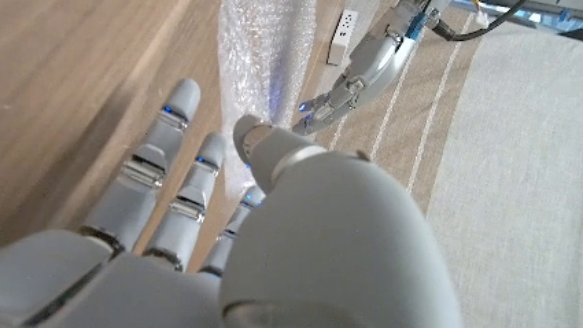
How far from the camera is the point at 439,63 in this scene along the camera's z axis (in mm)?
1022

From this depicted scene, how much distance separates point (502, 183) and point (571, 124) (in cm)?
25.8

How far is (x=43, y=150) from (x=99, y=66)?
0.149 ft

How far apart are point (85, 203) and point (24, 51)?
0.075 metres

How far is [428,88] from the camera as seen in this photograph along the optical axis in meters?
0.979

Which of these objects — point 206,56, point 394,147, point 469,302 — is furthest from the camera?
point 394,147

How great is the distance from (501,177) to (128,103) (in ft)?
3.036

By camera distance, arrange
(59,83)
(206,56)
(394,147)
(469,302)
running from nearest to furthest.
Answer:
(59,83)
(206,56)
(469,302)
(394,147)

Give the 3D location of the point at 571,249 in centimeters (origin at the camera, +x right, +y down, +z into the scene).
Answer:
(62.9, 18.6, 78.3)

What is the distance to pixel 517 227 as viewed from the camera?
0.799m

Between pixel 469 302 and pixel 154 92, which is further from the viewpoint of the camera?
pixel 469 302

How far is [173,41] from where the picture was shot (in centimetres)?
19.5

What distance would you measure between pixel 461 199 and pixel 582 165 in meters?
0.311

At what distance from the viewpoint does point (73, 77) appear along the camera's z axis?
0.417 feet

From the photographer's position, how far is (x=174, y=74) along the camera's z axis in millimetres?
205

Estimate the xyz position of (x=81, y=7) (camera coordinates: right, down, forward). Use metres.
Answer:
(-0.089, -0.061, 0.124)

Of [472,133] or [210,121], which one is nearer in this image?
[210,121]

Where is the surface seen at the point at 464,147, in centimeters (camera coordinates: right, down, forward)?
(44.6, -3.3, 89.2)

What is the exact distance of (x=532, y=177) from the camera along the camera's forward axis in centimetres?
86.0

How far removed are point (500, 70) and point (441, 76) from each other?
161 mm

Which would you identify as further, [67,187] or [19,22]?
[67,187]

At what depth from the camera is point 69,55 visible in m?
0.123

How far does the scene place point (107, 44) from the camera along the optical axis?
0.467 feet
